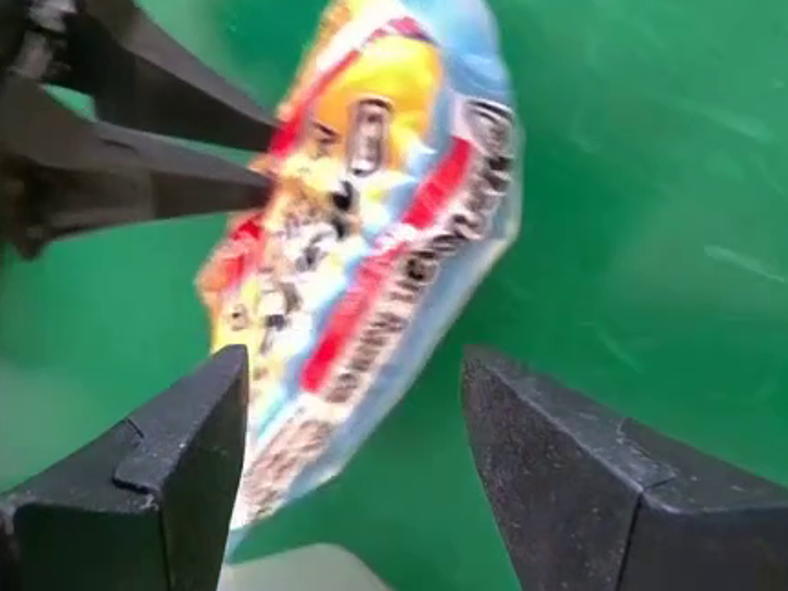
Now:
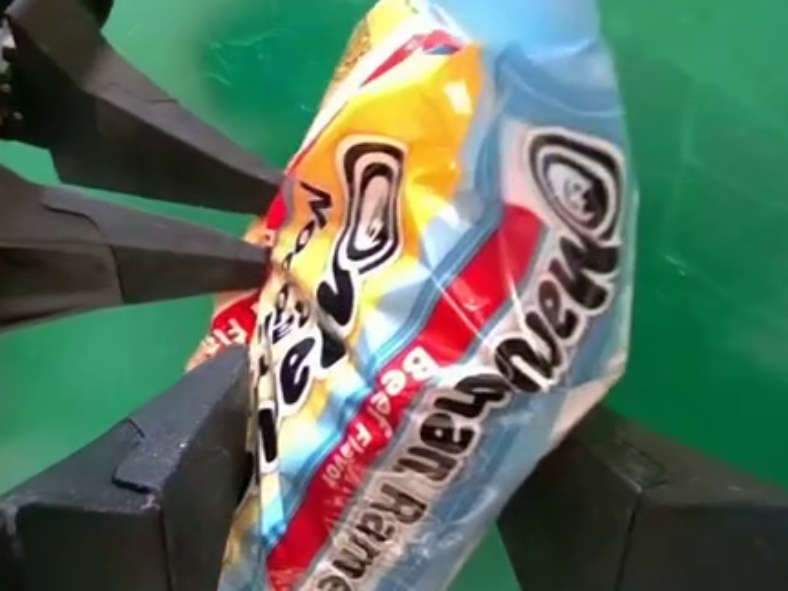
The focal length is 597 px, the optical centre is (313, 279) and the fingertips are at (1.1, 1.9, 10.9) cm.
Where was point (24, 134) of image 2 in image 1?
[71, 80]
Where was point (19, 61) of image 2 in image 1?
[74, 23]
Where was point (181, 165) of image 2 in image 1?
[203, 110]
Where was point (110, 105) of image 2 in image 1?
[146, 61]
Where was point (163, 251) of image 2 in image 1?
[192, 176]
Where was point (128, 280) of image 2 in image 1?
[162, 200]
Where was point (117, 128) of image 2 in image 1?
[151, 80]
